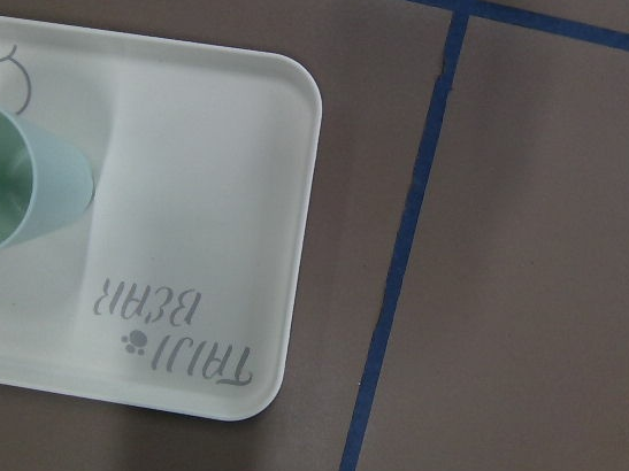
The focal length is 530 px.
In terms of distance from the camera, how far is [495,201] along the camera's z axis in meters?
0.326

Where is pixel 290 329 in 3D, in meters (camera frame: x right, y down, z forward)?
(-0.015, 0.058, 0.332)

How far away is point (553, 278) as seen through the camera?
329mm

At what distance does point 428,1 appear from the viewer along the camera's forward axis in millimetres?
319

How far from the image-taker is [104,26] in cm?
32.5

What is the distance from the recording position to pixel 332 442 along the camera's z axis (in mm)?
338

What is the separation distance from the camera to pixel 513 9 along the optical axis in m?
0.318

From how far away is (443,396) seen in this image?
335 millimetres

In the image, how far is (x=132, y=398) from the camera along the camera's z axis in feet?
1.100

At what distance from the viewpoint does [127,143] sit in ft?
1.077

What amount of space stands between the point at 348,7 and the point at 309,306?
0.186m

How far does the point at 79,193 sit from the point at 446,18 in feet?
0.798

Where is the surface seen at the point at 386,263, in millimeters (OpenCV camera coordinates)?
(45, 17, 330)

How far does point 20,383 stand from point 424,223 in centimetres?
27.2

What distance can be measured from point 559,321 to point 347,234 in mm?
141

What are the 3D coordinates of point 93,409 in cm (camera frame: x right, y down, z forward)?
(-14.0, 11.1, 34.1)

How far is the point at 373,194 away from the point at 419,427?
149 millimetres
